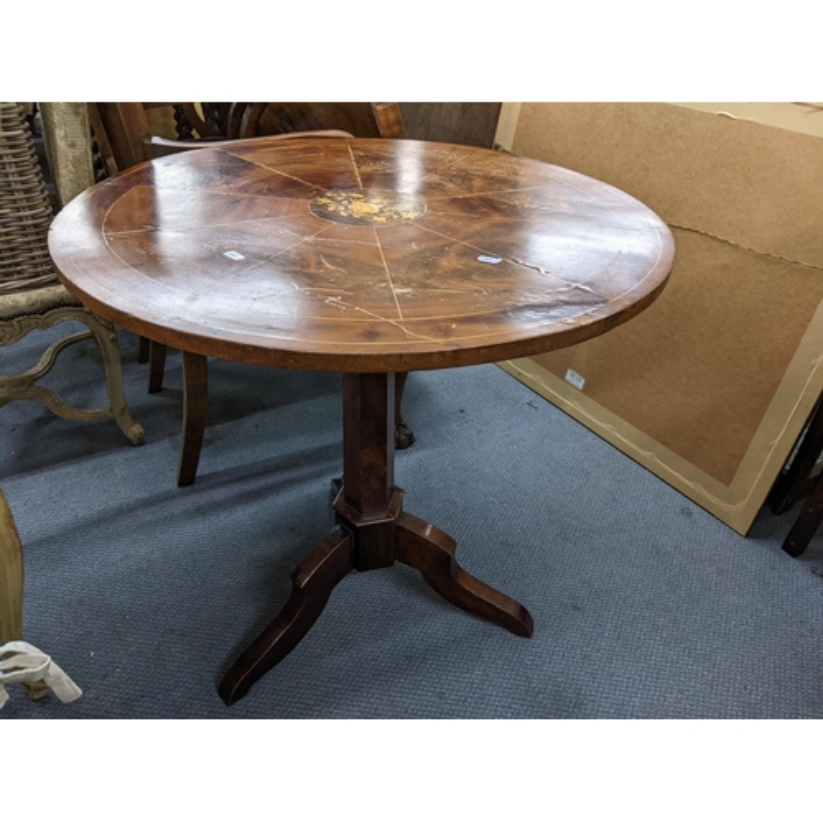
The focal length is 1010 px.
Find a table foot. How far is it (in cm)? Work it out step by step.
Pixel: (292, 614)
Endpoints: (226, 703), (351, 534)
Apparent span = √((351 - 226)² + (703 - 534)²) = 210 px
Actual span ≈ 32.9 cm
Distance = focal length × actual span / apparent span = 1010 × 32.9 / 210 = 158.2 cm
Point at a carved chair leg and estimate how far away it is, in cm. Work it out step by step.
Pixel: (114, 376)
Endpoints: (96, 315), (135, 445)
Apparent span = √((135 - 96)² + (445 - 315)²) = 136 px
Actual span ≈ 25.9 cm
Distance = focal length × actual span / apparent span = 1010 × 25.9 / 136 = 192.3 cm
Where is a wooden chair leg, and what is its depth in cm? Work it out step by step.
Pixel: (193, 415)
Endpoints: (188, 484), (198, 354)
Apparent span = √((198 - 188)² + (484 - 354)²) = 130 px
Actual span ≈ 24.0 cm
Distance = focal length × actual span / apparent span = 1010 × 24.0 / 130 = 186.5 cm
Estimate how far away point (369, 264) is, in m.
1.36
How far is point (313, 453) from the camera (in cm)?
206.7
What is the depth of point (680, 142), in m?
1.86
